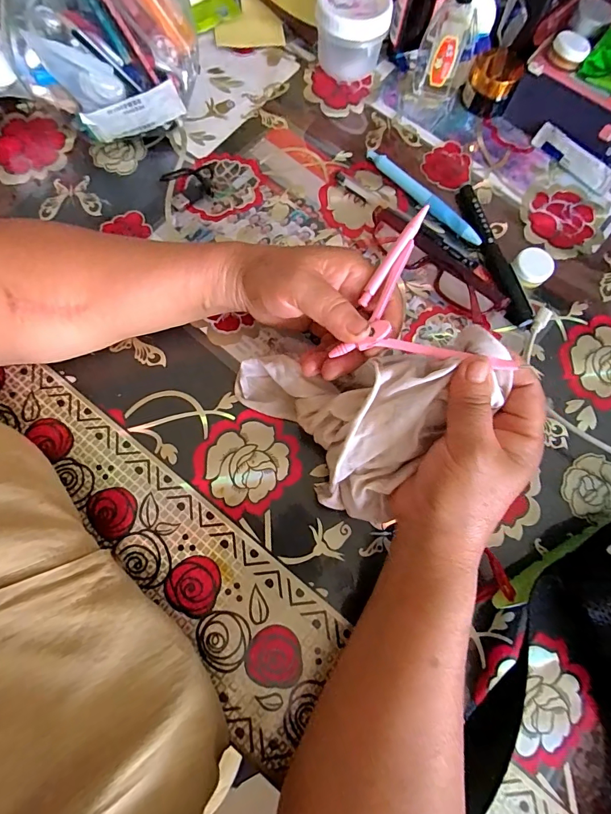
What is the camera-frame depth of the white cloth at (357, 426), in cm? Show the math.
Edge pixels: (257, 357), (507, 355)
Real size across the view ~ 15.8 cm
Size in the image = sqrt((507 - 257)**2 + (357 - 355)**2) = 250 px
Focal length ~ 400 px
Depth = focal length * real size / size in the image = 400 * 15.8 / 250 = 25.3 cm
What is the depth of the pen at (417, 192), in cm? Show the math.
Edge pixels: (368, 150), (481, 245)
Real size across the view ~ 13.1 cm
Size in the image = sqrt((481 - 368)**2 + (245 - 150)**2) = 148 px
Depth = focal length * real size / size in the image = 400 * 13.1 / 148 = 35.4 cm
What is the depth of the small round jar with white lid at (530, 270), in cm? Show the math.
Edge pixels: (517, 278), (550, 254)
Real size across the view ~ 3.4 cm
Size in the image = sqrt((550 - 517)**2 + (278 - 254)**2) = 41 px
Depth = focal length * real size / size in the image = 400 * 3.4 / 41 = 33.2 cm
